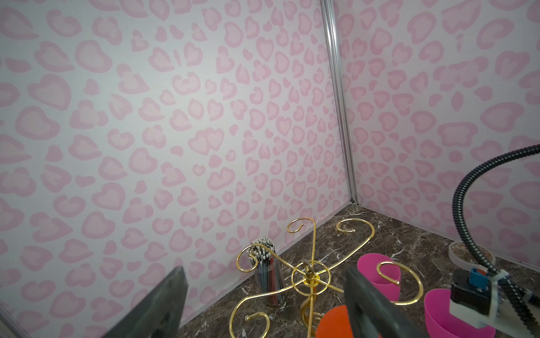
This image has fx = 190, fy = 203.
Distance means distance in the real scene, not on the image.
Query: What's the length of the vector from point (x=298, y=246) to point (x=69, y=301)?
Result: Looks like 0.725 m.
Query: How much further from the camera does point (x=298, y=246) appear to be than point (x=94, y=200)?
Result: 0.282 m farther.
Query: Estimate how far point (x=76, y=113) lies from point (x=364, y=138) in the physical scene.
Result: Estimated: 0.984 m.
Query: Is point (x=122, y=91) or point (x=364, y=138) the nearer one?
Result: That's point (x=122, y=91).
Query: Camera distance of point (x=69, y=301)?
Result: Approximately 0.504 m.
